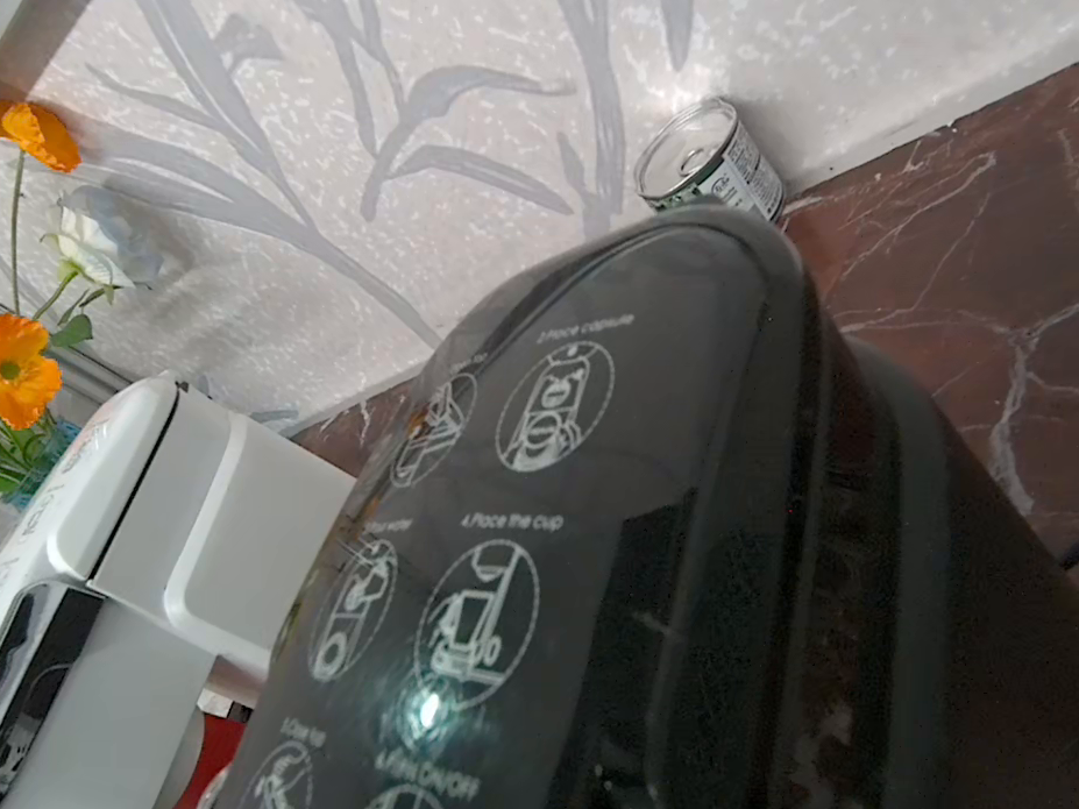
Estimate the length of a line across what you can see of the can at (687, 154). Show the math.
Actual span ≈ 8.3 cm
Edges: (643, 150), (769, 162)
Apparent span = √((769 - 643)² + (162 - 150)²) = 127 px
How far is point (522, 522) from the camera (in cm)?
12.4
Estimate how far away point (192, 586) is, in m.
0.325
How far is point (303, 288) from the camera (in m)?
0.719
